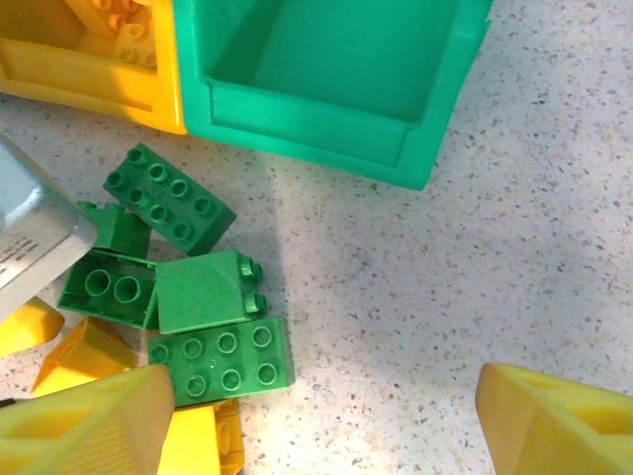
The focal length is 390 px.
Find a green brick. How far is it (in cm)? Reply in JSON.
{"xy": [208, 291], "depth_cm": 17.0}
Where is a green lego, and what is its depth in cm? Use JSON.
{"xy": [165, 198], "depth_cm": 19.6}
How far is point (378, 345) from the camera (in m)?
0.19
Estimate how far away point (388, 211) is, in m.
0.20
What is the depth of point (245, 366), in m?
0.17
